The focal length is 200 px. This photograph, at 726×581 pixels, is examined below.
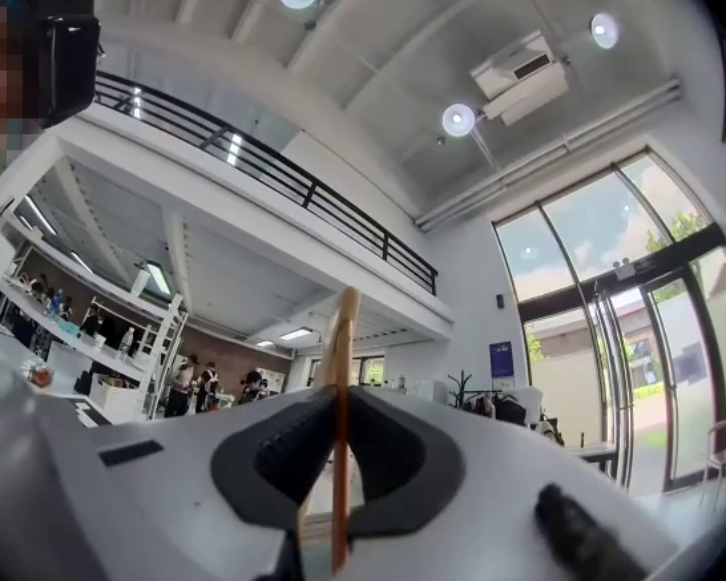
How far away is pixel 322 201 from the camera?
2491mm

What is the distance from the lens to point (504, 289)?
276.8 cm

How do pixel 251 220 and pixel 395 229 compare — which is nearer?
pixel 251 220

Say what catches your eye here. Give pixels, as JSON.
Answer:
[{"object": "hanger", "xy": [341, 346]}]

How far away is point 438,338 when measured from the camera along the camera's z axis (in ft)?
10.168

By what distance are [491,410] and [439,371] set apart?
1113mm

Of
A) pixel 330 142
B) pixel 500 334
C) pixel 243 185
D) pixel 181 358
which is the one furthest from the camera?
pixel 181 358

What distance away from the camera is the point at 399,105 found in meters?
2.932

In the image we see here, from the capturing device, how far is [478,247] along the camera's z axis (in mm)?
3401

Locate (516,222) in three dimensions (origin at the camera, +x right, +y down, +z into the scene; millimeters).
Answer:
(2877, -1236, 3193)

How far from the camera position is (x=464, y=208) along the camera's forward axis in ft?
11.748

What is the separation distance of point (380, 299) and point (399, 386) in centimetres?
163.8

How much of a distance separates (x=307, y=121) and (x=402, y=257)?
2890 mm

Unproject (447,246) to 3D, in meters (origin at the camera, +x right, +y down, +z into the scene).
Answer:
(1.733, -0.888, 3.944)

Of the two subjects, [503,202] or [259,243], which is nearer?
[259,243]

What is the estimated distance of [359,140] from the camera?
3.462 metres

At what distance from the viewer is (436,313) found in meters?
2.991

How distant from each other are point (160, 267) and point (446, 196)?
5486mm
